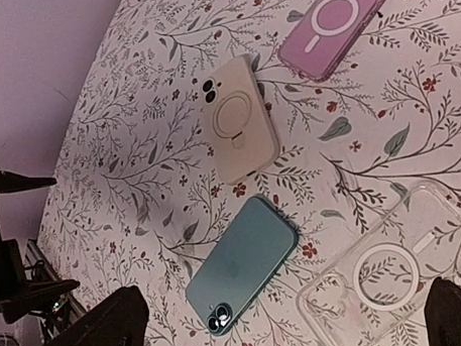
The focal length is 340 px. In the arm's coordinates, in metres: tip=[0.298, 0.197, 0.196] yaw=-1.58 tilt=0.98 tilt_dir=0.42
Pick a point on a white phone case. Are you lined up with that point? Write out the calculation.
White phone case: pixel (241, 133)
Going straight down, the gripper lands at: (412, 279)
Offset right in the picture ≈ -0.158 m
Offset up in the picture ≈ 0.158 m
Picture right, in the arm's axes = (cos(yaw), sin(yaw)) = (cos(-1.58), sin(-1.58)) = (-0.009, -1.000)
Picture up, in the arm's axes = (-sin(yaw), cos(yaw)) = (1.000, -0.009)
Move = offset right · picture right + offset up · picture up = -0.158 · (-0.009, -1.000) + 0.158 · (1.000, -0.009) = (0.159, 0.157) m
Goal = tip + move = (0.298, 0.197) + (0.159, 0.157) = (0.457, 0.354) m
Distance to move = √(0.159² + 0.157²) = 0.223 m
Lined up (within 0.02 m)? 0.223 ≥ 0.02, so no
